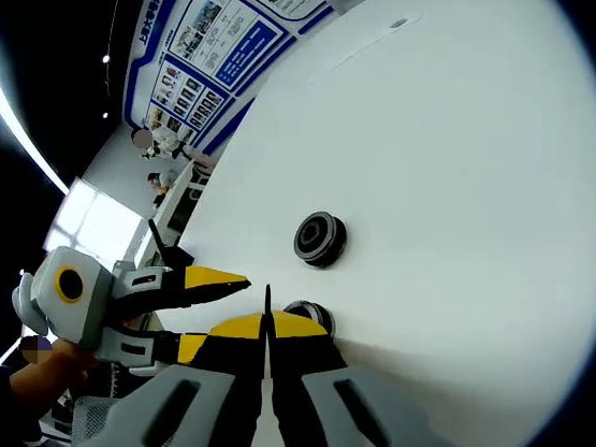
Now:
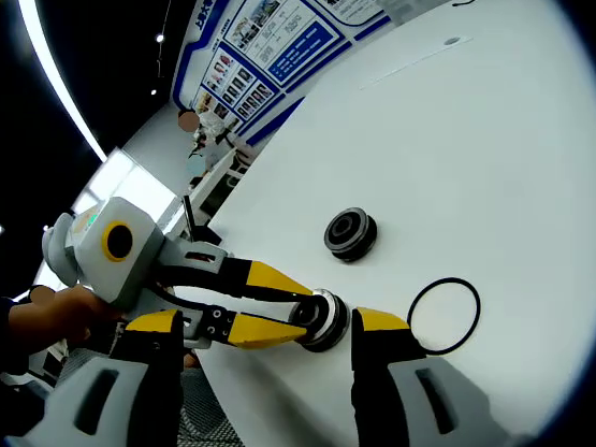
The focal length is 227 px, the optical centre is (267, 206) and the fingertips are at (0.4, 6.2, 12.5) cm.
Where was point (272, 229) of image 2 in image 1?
[240, 242]
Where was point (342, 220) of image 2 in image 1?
[308, 227]
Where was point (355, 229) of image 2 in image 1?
[324, 234]
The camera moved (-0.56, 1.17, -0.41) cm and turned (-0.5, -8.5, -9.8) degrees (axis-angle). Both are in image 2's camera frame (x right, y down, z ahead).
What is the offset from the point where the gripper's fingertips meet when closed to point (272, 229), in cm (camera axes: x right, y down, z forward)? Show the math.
In image 1: (240, 242)
Lens distortion: small
With the camera's turn undone = (240, 242) rotated by (0.5, 8.5, 9.8) degrees = (268, 237)
Parallax in y = 237 - 229 = 8 px, too small to triangulate
Depth by eye ≈ 32.0 cm
Right of the camera = (x - centre x) · depth / focal length = (272 - 267) · 32.0 / 227 = 0.7 cm
Down from the camera = (y - centre y) · depth / focal length = (229 - 206) · 32.0 / 227 = 3.2 cm
Offset = (right, down, depth) - fingertips = (0.7, 3.2, 32.0) - (0.4, 6.2, 12.5) = (0.3, -3.0, 19.5) cm
Is that point where the fingertips would close? no
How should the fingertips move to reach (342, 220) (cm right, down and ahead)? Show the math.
In image 1: (308, 227)
Lens distortion: small
With the camera's turn undone = (308, 227) rotated by (0.5, 8.5, 9.8) degrees = (340, 236)
Parallax in y = 236 - 220 = 16 px
Pixels from centre = 236 - 206 = 30 px
Depth = (focal length · move down - pixels from centre · move ahead) / parallax = (227 · 1.17 - 30 · (-0.41)) / 16 = (265.59 - (-12.3)) / 16 = 277.89 / 16 = 17.4 cm
Right of the camera ≈ 5.9 cm
Down from the camera ≈ 1.2 cm
Offset = (right, down, depth) - fingertips = (5.9, 1.2, 17.4) - (0.4, 6.2, 12.5) = (5.5, -5.0, 4.9) cm
Is that point where the fingertips would close? no
